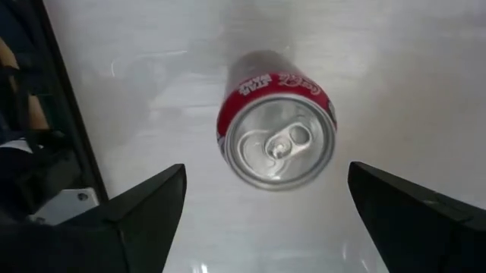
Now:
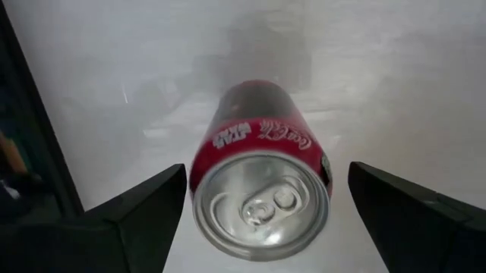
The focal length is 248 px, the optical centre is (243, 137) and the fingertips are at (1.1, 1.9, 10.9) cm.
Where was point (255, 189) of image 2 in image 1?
[275, 128]
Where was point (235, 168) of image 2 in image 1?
[259, 110]
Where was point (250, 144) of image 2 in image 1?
[271, 89]
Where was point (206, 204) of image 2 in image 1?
[234, 143]
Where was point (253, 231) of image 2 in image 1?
[272, 165]
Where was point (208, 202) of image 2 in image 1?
[236, 141]
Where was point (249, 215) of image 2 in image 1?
[270, 150]
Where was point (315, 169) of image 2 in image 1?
[325, 109]
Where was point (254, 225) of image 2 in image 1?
[274, 159]
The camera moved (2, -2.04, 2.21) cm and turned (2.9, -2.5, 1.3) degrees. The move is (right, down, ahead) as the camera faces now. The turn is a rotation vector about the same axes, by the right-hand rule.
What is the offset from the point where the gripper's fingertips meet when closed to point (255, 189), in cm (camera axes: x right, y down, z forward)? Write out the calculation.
Same point in image 1: (275, 128)
Lens distortion: small
Without the rotation = (275, 128) rotated by (-2.9, 2.5, -1.3) degrees = (286, 140)
Disparity in y = 140 - 189 = -49 px
Pixels from centre = 140 - 137 = 3 px
Depth = (focal length * move down - pixels from centre * move ahead) / disparity = (248 * (-2.04) - 3 * 2.21) / (-49) = (-505.92 - 6.63) / (-49) = -512.55 / (-49) = 10.5 cm
Right of the camera = (x - centre x) * depth / focal length = (255 - 243) * 10.5 / 248 = 0.5 cm
Down from the camera = (y - centre y) * depth / focal length = (189 - 137) * 10.5 / 248 = 2.2 cm
From the fingertips = (right, down, depth) - fingertips = (0.5, 2.2, 10.5) - (1.1, 1.9, 10.9) = (-0.6, 0.3, -0.4) cm
If I closed now, would that point be between the fingertips? yes
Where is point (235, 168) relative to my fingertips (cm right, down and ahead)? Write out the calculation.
Same point in image 1: (259, 110)
Lens distortion: small
Without the rotation = (259, 110) rotated by (-2.9, 2.5, -1.3) degrees = (269, 122)
Disparity in y = 122 - 168 = -46 px
Pixels from centre = 122 - 137 = -15 px
Depth = (focal length * move down - pixels from centre * move ahead) / disparity = (248 * (-2.04) - (-15) * 2.21) / (-46) = (-505.92 - (-33.15)) / (-46) = -472.77 / (-46) = 10.3 cm
Right of the camera = (x - centre x) * depth / focal length = (235 - 243) * 10.3 / 248 = -0.3 cm
Down from the camera = (y - centre y) * depth / focal length = (168 - 137) * 10.3 / 248 = 1.3 cm
From the fingertips = (right, down, depth) - fingertips = (-0.3, 1.3, 10.3) - (1.1, 1.9, 10.9) = (-1.4, -0.6, -0.6) cm
If I closed now, would that point be between the fingertips? yes
